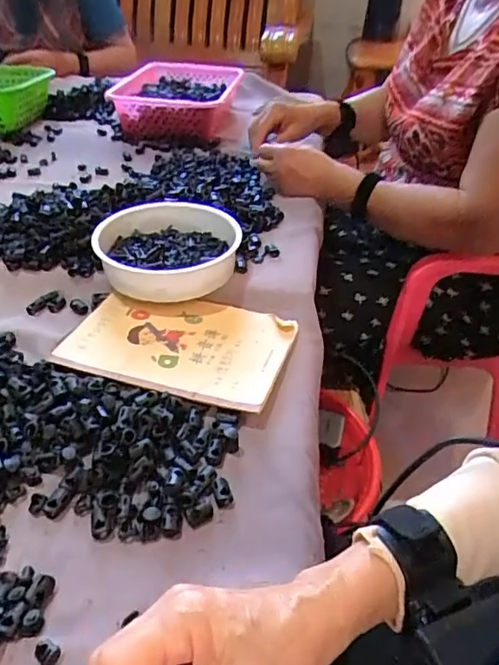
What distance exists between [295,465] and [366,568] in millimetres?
156

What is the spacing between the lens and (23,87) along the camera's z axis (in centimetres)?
106.4

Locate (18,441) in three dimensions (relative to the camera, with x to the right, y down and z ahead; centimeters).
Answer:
(-18.2, 8.6, 41.5)

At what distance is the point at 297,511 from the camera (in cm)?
40.0

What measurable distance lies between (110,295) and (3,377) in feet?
0.513

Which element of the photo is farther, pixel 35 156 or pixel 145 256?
pixel 35 156

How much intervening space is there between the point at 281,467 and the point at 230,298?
0.219 metres

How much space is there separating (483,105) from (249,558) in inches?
24.04

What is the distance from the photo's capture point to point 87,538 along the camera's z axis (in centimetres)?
37.0

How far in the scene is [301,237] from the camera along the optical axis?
0.716 m

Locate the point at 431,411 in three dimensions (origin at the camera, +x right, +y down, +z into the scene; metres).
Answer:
(0.527, 0.229, 1.516)

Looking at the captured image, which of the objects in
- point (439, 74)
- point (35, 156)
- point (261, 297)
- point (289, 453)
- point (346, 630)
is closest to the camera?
point (346, 630)

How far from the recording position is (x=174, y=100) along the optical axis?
98.0cm

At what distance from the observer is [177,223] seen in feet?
2.177

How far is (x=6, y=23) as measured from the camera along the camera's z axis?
1.529 m

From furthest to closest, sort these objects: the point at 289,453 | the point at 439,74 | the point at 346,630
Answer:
the point at 439,74
the point at 289,453
the point at 346,630

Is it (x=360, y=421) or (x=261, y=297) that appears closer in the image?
(x=261, y=297)

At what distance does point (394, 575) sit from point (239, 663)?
3.79 inches

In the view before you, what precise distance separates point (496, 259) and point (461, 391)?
0.853 meters

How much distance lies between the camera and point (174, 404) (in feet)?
1.466

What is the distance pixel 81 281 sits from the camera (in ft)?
1.966

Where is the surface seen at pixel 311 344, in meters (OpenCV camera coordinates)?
(0.065, 0.012, 0.550)

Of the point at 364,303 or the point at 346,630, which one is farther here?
the point at 364,303
